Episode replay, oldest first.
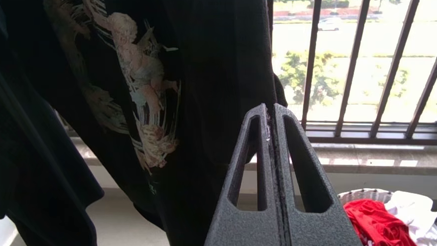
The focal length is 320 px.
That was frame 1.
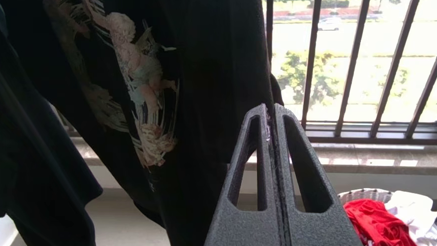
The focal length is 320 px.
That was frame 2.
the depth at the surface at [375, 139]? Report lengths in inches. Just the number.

43.5

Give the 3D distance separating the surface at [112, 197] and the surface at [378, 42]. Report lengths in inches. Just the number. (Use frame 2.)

46.6

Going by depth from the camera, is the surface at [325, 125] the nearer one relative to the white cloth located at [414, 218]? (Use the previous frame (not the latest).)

no

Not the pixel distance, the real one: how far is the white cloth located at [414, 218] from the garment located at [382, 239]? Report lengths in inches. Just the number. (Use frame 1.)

7.8

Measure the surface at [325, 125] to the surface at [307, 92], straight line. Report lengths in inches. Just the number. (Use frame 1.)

7.7

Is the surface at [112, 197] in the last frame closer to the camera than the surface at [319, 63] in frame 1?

no

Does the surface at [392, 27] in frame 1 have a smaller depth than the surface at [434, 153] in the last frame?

yes

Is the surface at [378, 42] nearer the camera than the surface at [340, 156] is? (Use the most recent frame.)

yes

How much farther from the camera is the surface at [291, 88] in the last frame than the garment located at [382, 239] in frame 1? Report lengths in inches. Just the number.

14.1

